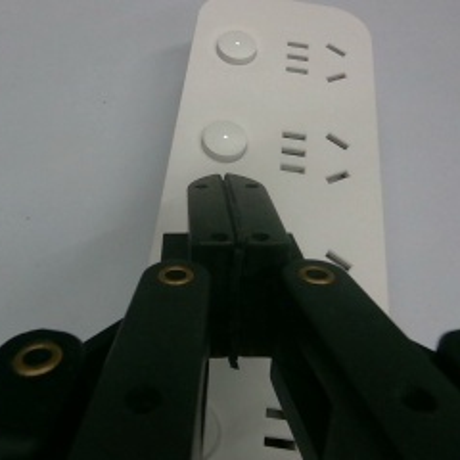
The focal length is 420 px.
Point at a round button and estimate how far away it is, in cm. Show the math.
Position in the image: (236, 50)
Endpoints: (217, 47), (255, 47)
Span in the image = 255 - 217 = 38 px
True span: about 1.4 cm
Distance = focal length * true span / span in the image = 420 * 1.4 / 38 = 15.5 cm
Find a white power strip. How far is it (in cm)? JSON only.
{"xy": [276, 119], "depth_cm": 14.2}
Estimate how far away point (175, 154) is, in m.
0.135
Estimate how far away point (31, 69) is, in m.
0.184
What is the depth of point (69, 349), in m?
0.062
